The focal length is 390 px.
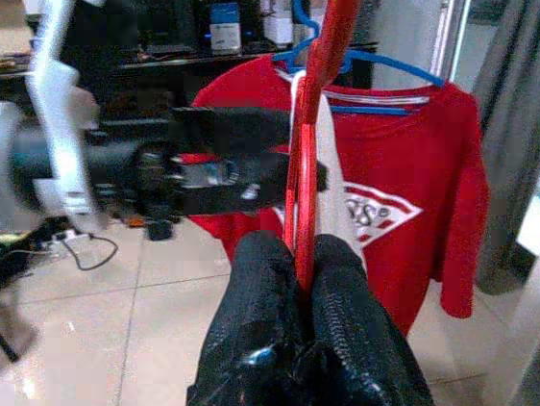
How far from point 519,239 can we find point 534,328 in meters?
0.462

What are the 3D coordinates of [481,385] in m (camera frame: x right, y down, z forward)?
(0.509, 0.438, 0.930)

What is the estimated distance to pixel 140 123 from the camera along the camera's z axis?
0.578 feet

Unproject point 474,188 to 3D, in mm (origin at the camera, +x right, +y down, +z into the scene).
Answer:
(249, -18, 477)

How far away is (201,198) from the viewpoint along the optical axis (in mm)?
181

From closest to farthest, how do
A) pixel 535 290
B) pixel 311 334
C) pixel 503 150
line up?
pixel 311 334 → pixel 535 290 → pixel 503 150

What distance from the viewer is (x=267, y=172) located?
0.180 m

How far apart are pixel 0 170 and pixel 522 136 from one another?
3.548 feet

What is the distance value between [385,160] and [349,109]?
0.078 m

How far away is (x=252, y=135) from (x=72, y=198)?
0.088m

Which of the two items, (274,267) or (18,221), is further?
(18,221)

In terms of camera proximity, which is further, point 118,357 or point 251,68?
point 118,357

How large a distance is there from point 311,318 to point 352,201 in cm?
45.9

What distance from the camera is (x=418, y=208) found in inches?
19.98

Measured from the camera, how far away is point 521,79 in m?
0.939

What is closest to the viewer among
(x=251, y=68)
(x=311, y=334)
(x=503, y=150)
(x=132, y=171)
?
(x=311, y=334)

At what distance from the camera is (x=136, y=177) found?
172 millimetres

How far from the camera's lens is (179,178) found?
0.178 meters

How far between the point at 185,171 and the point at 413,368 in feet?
0.453

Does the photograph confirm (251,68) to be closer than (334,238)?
No

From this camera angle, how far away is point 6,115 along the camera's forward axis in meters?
0.167

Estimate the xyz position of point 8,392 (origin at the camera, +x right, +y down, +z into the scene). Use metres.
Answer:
(-0.671, 0.483, 0.959)

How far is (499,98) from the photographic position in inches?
39.17
